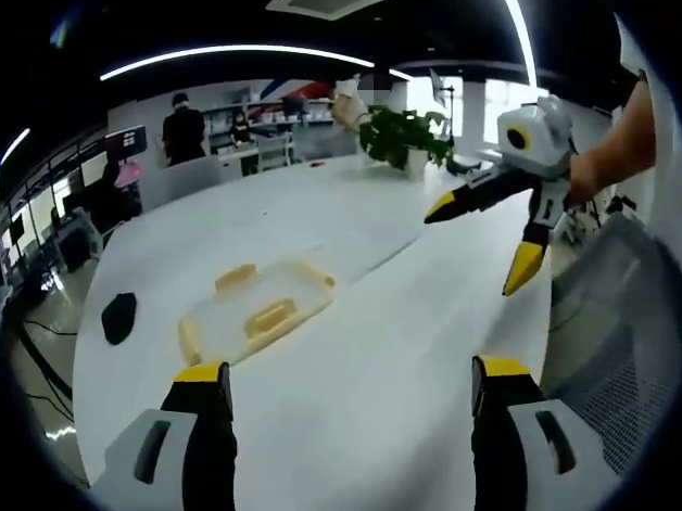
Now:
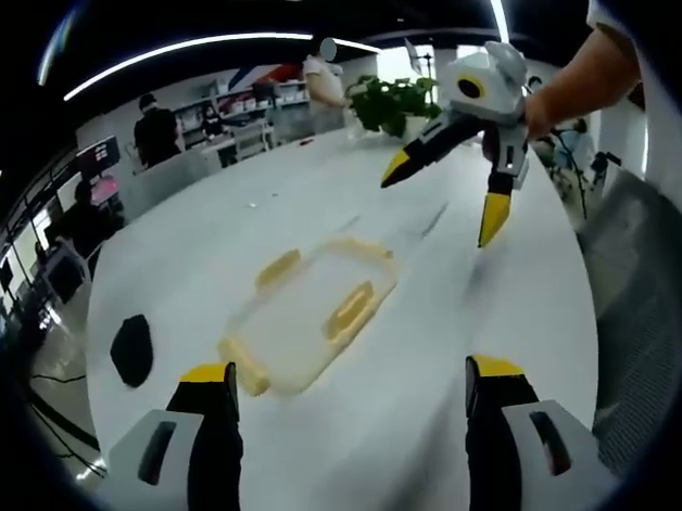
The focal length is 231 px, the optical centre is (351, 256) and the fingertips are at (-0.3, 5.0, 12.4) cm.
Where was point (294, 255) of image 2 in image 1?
[251, 268]
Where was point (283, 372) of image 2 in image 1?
[213, 354]
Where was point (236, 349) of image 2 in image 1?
[186, 331]
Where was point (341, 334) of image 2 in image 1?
[259, 336]
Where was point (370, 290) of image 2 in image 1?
[292, 306]
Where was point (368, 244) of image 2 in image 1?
[316, 269]
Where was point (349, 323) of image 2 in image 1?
[268, 329]
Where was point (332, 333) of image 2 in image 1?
[251, 333]
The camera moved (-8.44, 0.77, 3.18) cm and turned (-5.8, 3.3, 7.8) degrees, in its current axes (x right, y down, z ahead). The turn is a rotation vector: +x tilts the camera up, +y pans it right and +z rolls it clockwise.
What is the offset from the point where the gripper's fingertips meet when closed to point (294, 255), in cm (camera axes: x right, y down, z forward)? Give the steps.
In image 1: (251, 268)
Lens distortion: too large to triangulate
Estimated depth ≈ 24.5 cm
Right of the camera = (x − centre x) × depth / focal length = (294 − 351) × 24.5 / 231 = -6.0 cm
Down from the camera = (y − centre y) × depth / focal length = (255 − 256) × 24.5 / 231 = -0.1 cm
Offset = (right, down, depth) − fingertips = (-6.0, -0.1, 24.5) − (-0.3, 5.0, 12.4) = (-5.7, -5.1, 12.1) cm
Between the fingers? no
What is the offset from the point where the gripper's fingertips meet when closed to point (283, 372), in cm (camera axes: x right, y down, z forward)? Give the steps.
In image 1: (213, 354)
Lens distortion: too large to triangulate
Estimated depth ≈ 16.8 cm
Right of the camera ≈ -5.5 cm
Down from the camera ≈ 9.6 cm
Offset = (right, down, depth) − fingertips = (-5.5, 9.6, 16.8) − (-0.3, 5.0, 12.4) = (-5.2, 4.6, 4.4) cm
Between the fingers? no
